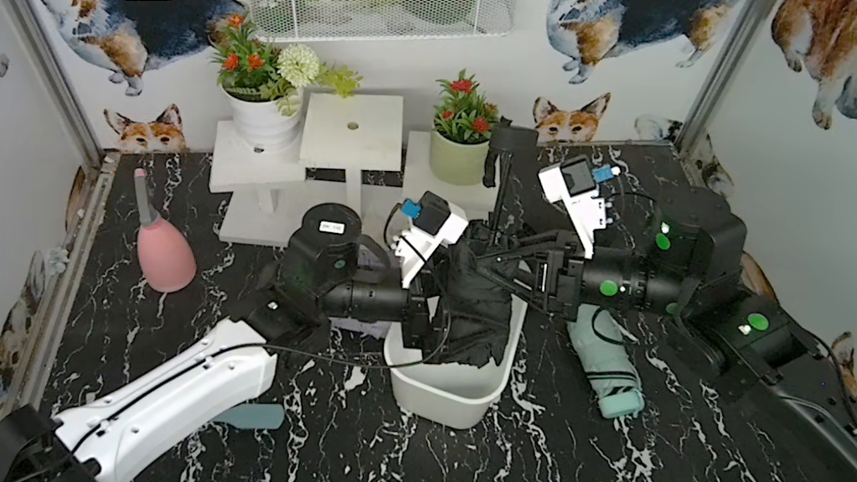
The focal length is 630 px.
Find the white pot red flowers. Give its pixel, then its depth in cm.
(261, 91), 90.5 cm
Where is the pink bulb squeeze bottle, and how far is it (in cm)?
(167, 262), 99.8 cm
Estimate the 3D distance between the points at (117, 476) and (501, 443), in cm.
58.0
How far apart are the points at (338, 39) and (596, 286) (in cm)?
54.1
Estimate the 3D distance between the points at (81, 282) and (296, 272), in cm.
63.3
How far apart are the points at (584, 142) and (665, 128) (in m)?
0.161
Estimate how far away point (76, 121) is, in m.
1.176
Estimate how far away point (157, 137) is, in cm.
125.7
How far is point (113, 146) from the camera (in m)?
1.270
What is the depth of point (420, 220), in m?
0.611
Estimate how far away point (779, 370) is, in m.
0.488
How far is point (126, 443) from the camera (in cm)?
45.2
